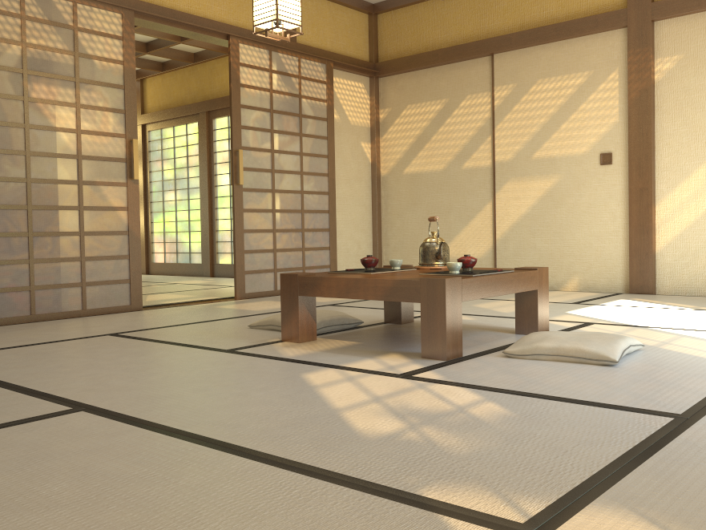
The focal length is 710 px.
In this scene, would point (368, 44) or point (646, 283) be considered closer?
point (646, 283)

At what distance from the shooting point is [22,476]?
164 cm

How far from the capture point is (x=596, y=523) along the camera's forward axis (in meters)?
1.34

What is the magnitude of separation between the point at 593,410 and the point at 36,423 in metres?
1.67

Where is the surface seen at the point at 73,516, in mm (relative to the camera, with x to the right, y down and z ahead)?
(-553, 498, 1401)

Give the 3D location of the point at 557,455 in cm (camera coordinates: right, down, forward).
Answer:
(49, 46, 174)

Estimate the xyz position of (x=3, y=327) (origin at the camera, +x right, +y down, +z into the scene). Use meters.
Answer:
(-2.21, 0.39, 4.44)

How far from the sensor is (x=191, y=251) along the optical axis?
9908 mm

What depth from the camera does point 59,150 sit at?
4.87 m

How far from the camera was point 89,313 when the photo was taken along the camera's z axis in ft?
16.6

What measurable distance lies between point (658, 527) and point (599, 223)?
5.19 m

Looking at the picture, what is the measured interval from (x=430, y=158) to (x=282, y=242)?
187cm

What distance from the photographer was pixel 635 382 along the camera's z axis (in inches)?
100

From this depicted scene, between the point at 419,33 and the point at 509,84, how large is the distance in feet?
3.96

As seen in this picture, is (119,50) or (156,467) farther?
(119,50)

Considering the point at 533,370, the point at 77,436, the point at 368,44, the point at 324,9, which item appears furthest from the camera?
the point at 368,44

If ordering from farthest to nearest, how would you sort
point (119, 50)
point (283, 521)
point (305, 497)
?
1. point (119, 50)
2. point (305, 497)
3. point (283, 521)

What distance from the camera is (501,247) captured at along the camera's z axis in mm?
6806

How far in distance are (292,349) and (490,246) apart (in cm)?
392

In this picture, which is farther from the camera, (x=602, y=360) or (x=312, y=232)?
(x=312, y=232)

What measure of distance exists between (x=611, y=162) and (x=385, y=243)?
2.55 m

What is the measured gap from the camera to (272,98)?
252 inches

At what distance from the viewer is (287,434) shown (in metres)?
1.95
